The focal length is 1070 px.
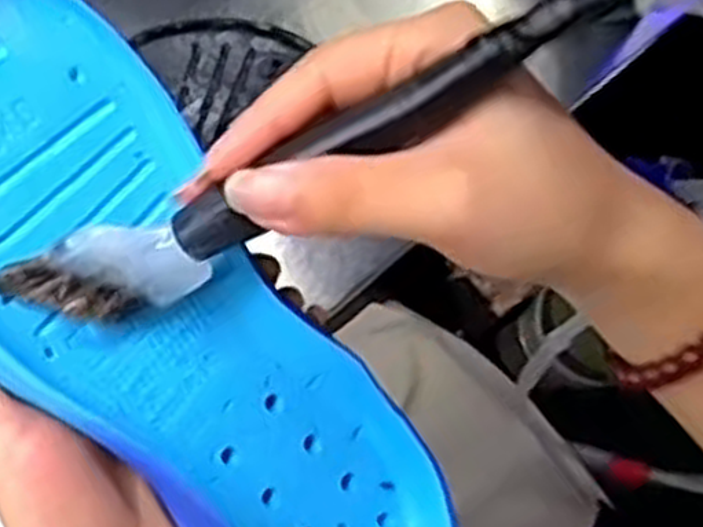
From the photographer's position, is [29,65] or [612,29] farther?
[612,29]

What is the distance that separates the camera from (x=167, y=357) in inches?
12.57

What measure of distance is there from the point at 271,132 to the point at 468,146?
0.163ft

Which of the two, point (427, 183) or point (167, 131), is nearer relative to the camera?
point (427, 183)

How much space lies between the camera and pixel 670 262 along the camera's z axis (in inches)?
11.68

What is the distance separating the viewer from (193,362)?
0.323 meters

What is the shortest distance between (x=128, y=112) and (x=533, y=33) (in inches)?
4.71

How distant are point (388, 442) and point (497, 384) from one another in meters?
0.271

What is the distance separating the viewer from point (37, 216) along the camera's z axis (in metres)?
0.301

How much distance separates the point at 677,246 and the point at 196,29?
1.178 ft

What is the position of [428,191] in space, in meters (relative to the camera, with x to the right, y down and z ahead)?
(0.018, -0.017, 0.266)

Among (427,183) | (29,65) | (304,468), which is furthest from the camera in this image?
(304,468)

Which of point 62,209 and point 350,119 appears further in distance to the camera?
point 62,209

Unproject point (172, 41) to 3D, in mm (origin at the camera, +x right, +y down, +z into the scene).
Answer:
(-99, -123, 584)

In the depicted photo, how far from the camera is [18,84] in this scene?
0.964 feet

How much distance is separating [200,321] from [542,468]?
1.052 ft

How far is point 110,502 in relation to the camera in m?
0.311

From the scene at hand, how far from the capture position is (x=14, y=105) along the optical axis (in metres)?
0.294

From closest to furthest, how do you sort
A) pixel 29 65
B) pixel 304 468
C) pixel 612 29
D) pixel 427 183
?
pixel 427 183
pixel 29 65
pixel 304 468
pixel 612 29

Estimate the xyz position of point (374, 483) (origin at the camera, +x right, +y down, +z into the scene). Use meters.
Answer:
(0.007, 0.073, 0.358)

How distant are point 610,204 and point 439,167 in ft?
0.163

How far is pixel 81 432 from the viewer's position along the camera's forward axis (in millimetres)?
305

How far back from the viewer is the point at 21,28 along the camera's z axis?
11.45 inches
